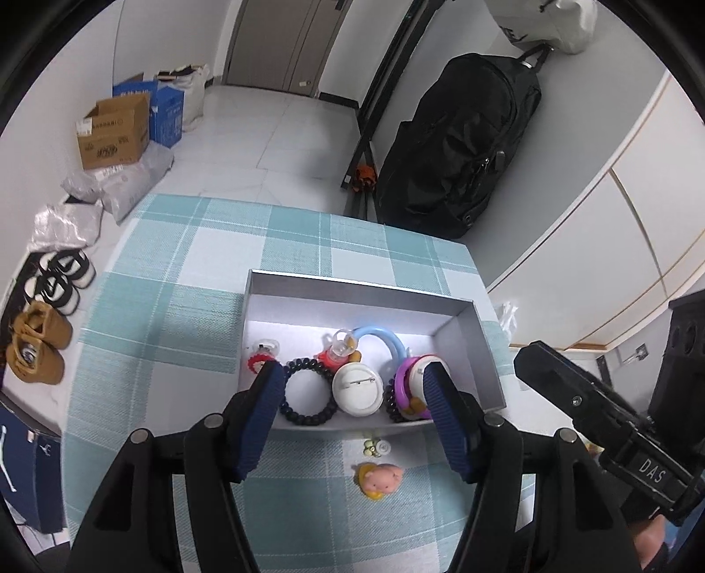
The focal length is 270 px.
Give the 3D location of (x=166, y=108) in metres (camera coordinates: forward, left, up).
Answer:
(0.706, 0.763, 0.790)

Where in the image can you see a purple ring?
[399,384]

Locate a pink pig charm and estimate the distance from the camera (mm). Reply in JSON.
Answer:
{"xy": [380, 479], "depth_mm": 150}

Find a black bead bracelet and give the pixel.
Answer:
[306,389]

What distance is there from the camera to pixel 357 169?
1075 mm

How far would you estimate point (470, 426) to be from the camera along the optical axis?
7.0cm

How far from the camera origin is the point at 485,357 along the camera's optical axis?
0.633 ft

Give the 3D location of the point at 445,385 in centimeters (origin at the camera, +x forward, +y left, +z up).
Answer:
(9.2, -3.4, -3.1)

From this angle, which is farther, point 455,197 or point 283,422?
point 455,197

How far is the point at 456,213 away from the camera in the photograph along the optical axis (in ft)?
1.460

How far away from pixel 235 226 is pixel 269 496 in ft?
0.808

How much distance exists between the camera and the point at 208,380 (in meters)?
0.169

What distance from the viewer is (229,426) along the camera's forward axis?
7.0 centimetres

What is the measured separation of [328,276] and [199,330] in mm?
131

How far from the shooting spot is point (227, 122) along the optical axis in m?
1.177

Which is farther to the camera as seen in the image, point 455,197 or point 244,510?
point 455,197

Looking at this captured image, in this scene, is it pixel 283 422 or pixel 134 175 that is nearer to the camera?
pixel 283 422

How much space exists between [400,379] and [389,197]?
446mm

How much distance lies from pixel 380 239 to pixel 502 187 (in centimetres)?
32.3

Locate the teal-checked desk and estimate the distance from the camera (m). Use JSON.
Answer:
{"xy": [185, 282], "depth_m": 0.202}

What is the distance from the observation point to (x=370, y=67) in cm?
160.9
